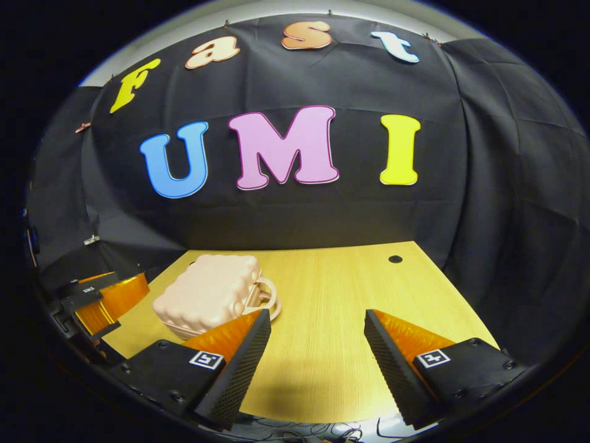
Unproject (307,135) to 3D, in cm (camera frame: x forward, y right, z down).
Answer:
(60.9, 3.7, -32.9)

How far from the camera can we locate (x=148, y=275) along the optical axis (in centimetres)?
73.3

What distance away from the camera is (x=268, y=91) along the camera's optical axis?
55.0 centimetres

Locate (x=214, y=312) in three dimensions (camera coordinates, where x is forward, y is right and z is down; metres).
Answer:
(0.340, -0.168, 0.208)

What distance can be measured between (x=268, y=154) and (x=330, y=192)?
268 millimetres

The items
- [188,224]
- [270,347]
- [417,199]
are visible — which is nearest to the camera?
[270,347]

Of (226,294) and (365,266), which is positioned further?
(365,266)

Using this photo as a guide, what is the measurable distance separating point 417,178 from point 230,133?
2.386 feet

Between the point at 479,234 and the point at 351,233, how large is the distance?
0.585 metres

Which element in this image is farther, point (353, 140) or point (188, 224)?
point (188, 224)

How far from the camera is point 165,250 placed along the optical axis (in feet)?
2.759

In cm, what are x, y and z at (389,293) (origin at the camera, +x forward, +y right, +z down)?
(50.6, 27.9, 24.3)

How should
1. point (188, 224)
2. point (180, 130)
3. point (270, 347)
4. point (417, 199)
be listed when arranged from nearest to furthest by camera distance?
point (270, 347), point (180, 130), point (417, 199), point (188, 224)

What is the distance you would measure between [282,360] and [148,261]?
0.848 m

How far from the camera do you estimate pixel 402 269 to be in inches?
23.75

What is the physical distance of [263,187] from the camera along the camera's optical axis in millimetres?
702

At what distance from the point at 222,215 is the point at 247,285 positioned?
0.395 metres

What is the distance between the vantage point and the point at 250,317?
5.05 inches

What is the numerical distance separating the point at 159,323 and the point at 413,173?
107.3 cm

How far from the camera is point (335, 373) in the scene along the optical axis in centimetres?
28.2

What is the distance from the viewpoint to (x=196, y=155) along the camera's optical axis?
2.094ft

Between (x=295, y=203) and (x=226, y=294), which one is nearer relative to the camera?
(x=226, y=294)

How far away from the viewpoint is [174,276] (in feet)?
2.371
